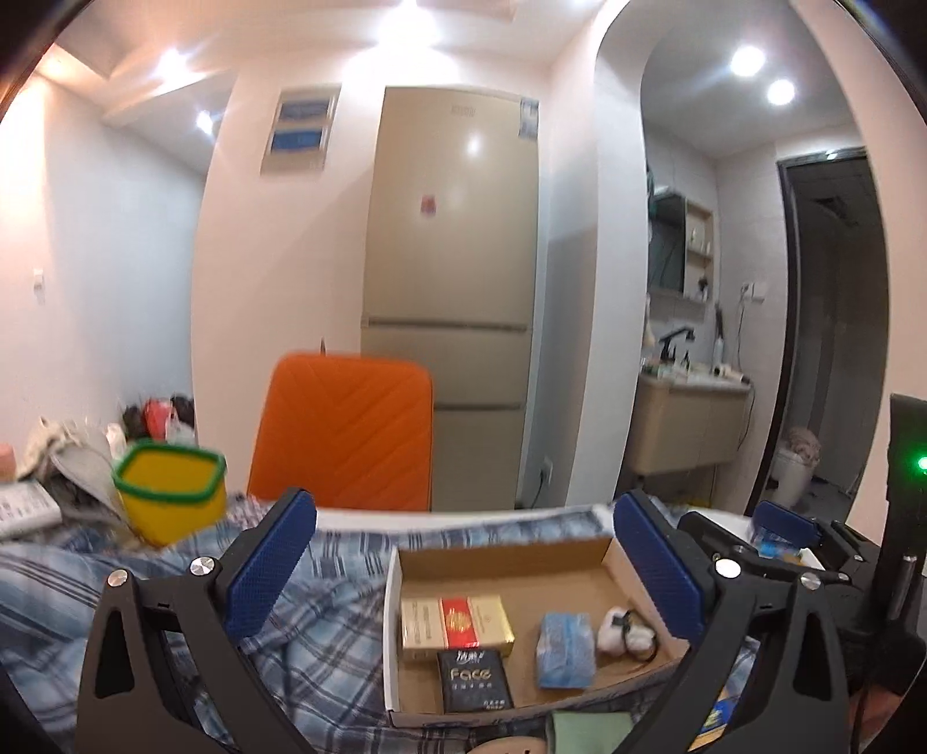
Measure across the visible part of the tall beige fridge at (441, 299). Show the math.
Physical size ≈ 50.7 cm
Edges: (364, 295), (533, 304)
Apparent size = √((533 − 364)² + (304 − 295)²) = 169 px
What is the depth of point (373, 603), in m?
0.284
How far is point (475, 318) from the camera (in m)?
1.037
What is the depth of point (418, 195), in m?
0.932
